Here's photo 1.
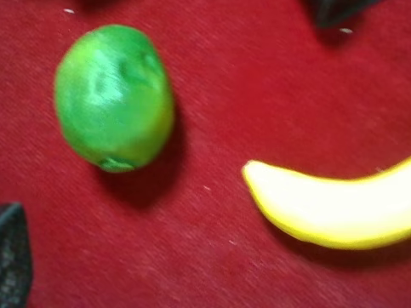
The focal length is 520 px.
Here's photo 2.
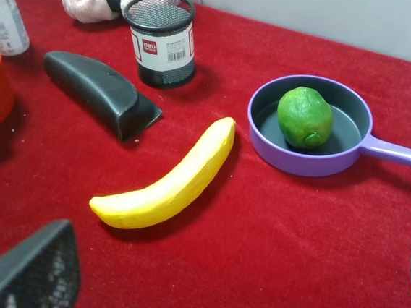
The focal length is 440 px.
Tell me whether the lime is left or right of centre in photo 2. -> right
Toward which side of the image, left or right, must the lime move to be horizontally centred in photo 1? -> right
